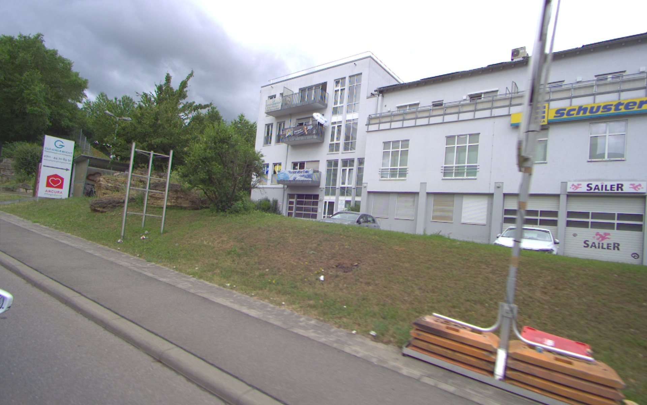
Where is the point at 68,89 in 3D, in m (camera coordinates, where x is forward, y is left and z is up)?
(35.72, 27.59, 12.58)

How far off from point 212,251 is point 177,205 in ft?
14.9

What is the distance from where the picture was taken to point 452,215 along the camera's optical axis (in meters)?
23.3

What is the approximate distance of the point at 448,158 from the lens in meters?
23.7

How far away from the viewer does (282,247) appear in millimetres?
7264

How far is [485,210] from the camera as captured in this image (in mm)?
22014

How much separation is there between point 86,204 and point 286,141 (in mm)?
23168

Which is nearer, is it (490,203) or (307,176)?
(490,203)

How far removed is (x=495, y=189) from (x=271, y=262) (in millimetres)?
19147

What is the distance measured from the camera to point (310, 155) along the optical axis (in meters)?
34.0

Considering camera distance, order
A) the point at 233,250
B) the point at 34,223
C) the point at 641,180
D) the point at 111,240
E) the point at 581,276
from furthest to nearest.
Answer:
the point at 641,180 > the point at 34,223 > the point at 111,240 > the point at 233,250 > the point at 581,276

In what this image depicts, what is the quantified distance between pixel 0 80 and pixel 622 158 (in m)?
49.4

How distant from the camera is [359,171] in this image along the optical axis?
32363 mm

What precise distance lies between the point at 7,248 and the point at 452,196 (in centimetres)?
2283

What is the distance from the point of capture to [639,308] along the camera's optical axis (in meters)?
4.58

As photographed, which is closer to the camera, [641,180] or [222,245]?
[222,245]

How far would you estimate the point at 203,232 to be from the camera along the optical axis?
854 cm

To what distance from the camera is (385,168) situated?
26649mm

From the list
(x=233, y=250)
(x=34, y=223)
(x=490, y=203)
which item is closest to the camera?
(x=233, y=250)

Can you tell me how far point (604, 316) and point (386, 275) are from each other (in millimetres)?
3030

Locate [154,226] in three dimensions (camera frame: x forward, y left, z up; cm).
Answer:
(949, 486, -42)

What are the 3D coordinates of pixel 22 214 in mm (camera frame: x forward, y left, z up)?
(11445, 10410, -89)

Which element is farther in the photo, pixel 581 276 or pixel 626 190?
pixel 626 190
